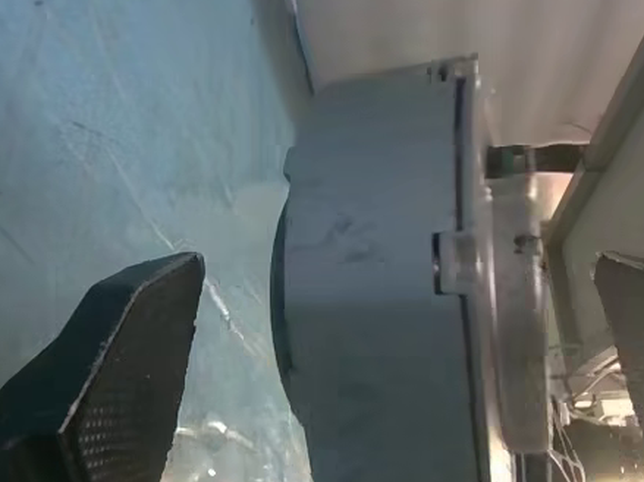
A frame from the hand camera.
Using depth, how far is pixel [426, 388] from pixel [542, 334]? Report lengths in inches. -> Around 0.9 inches.
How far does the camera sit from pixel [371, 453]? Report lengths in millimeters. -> Around 94 millimeters.
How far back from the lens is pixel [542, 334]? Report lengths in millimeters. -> Around 93 millimeters.
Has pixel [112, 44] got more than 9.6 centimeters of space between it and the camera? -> Yes.
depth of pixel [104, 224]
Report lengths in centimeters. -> Around 19.6 centimeters.
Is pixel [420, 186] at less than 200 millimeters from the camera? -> Yes.
